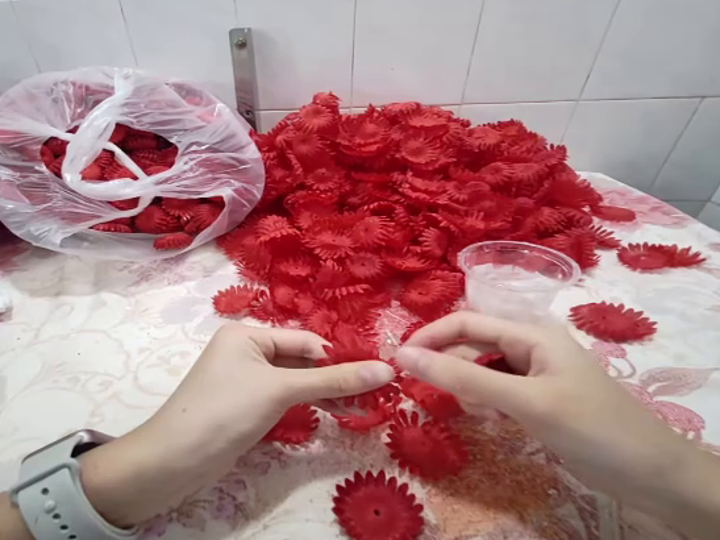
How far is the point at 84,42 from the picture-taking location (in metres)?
0.45

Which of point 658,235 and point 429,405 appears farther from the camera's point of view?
point 658,235

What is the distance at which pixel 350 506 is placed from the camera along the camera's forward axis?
0.22 meters

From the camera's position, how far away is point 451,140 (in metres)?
0.41

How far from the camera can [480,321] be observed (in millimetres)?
228

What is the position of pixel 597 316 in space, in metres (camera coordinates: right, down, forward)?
(0.161, 0.040, 0.347)

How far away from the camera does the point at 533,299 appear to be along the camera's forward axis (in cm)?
30.8

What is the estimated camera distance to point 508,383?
189 millimetres

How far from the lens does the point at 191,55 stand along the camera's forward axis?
18.76 inches

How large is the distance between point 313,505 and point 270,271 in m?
0.21

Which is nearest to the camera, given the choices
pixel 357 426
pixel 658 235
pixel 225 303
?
pixel 357 426

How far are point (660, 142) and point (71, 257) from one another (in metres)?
0.81

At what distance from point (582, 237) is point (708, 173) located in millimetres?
465

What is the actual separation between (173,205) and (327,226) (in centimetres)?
17.4

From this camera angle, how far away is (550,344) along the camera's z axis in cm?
21.0

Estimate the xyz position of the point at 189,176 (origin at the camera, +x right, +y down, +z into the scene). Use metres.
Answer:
(-0.151, -0.108, 0.337)

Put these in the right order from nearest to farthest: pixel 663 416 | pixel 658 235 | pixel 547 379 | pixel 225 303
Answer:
pixel 547 379
pixel 663 416
pixel 225 303
pixel 658 235

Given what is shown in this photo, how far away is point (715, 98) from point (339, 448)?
2.400 ft

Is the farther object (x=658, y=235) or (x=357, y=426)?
(x=658, y=235)

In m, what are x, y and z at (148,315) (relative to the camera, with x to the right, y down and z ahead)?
(-0.171, 0.050, 0.319)

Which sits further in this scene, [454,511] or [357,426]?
[357,426]

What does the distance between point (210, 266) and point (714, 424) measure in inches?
14.01

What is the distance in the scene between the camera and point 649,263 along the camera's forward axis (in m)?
0.43
